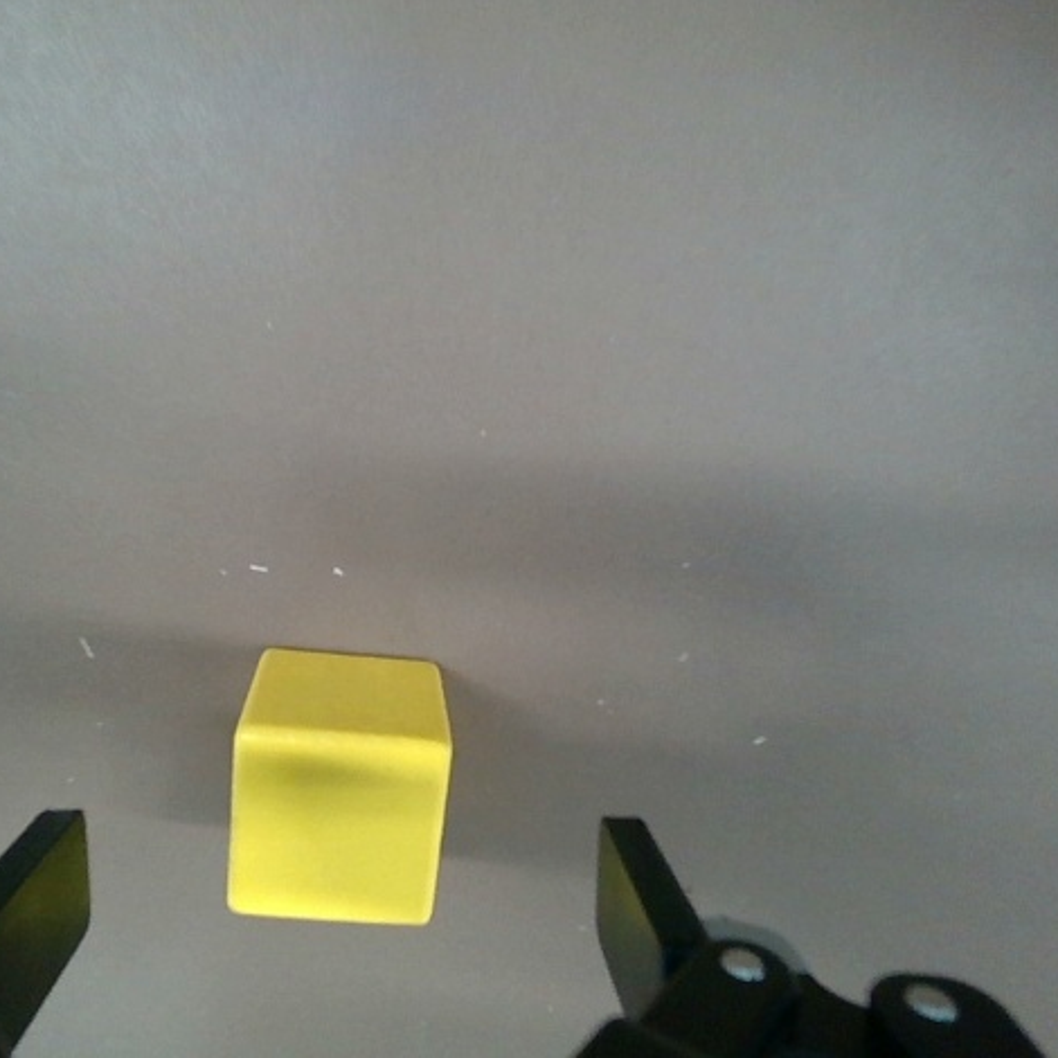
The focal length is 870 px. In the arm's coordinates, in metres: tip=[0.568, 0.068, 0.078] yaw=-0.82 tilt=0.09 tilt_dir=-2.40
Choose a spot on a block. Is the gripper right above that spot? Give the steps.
Block: pixel (338, 788)
Going straight down, the gripper lands at: (360, 746)
Gap right in the image ≈ -0.005 m
Gap up in the image ≈ -0.010 m
Image right, in the arm's axes = (cos(yaw), sin(yaw)) = (cos(-0.82), sin(-0.82)) = (0.682, -0.731)
Image up, in the arm's axes = (-sin(yaw), cos(yaw)) = (0.731, 0.682)
Move = gap right × image right + gap up × image up = -0.005 × (0.682, -0.731) + (-0.010) × (0.731, 0.682) = (-0.011, -0.003) m
Target = tip + move = (0.568, 0.068) + (-0.011, -0.003) = (0.557, 0.065) m
Distance to move = √((-0.011)² + (-0.003)²) = 0.011 m
Lined up (within 0.02 m)? 0.011 < 0.02, so yes
